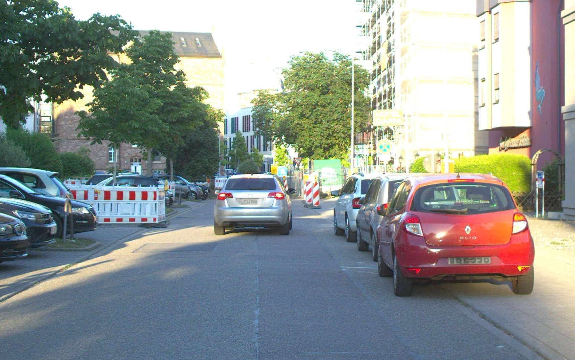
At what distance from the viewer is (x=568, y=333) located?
1109 cm

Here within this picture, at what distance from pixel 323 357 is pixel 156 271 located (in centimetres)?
839

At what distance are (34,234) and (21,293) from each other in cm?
336

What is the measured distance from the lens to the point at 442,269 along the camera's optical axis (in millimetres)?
13540

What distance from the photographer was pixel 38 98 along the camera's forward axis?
23.7 m

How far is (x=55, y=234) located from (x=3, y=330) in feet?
27.6

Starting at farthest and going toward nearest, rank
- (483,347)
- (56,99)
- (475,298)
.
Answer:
(56,99), (475,298), (483,347)

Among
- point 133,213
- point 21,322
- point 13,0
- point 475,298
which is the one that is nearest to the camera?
point 21,322

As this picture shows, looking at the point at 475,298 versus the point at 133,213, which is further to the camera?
the point at 133,213

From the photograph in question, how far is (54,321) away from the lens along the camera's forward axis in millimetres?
12143

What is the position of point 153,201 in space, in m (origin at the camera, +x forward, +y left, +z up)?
(31.61, 3.69, -0.60)

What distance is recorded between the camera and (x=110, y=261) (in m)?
20.0

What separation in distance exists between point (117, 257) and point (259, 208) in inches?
211

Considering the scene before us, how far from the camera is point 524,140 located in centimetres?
5380

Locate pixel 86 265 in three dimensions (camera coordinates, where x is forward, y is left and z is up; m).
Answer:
(19.30, 3.39, -1.43)

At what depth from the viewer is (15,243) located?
670 inches

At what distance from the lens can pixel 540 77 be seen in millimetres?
51346

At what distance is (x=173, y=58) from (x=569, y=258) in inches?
1466

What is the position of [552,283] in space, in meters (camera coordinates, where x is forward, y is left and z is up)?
(15.69, -3.63, -1.41)

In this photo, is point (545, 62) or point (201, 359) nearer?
point (201, 359)

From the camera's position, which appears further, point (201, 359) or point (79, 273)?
point (79, 273)

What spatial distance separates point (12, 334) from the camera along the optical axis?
36.6 ft

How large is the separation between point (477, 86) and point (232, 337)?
60568 mm
